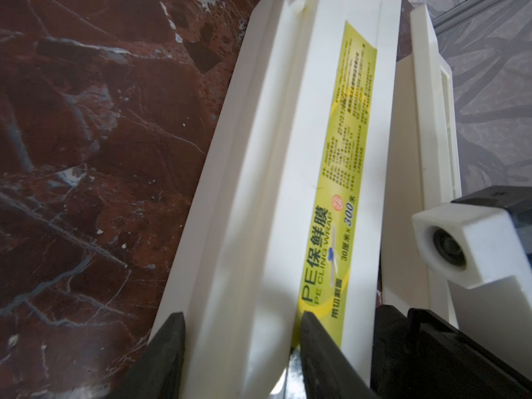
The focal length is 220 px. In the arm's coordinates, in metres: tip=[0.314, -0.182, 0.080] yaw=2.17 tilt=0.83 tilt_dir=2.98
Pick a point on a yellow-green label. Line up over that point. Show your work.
Yellow-green label: pixel (338, 173)
Going straight down, the gripper lands at: (242, 325)
Offset right in the image ≈ 0.048 m
Offset up in the image ≈ 0.064 m
Image right, in the arm's axes = (cos(yaw), sin(yaw)) = (cos(2.17), sin(2.17)) = (-0.564, 0.826)
Image up, in the arm's axes = (-sin(yaw), cos(yaw)) = (-0.826, -0.564)
Move = offset right * image right + offset up * image up = 0.048 * (-0.564, 0.826) + 0.064 * (-0.826, -0.564) = (-0.080, 0.004) m
New position = tip + move = (0.314, -0.182) + (-0.080, 0.004) = (0.234, -0.178) m
Length of the move = sqrt((-0.080)^2 + 0.004^2) = 0.080 m
Lined up to begin with (within 0.02 m)? 0.080 >= 0.02, so no
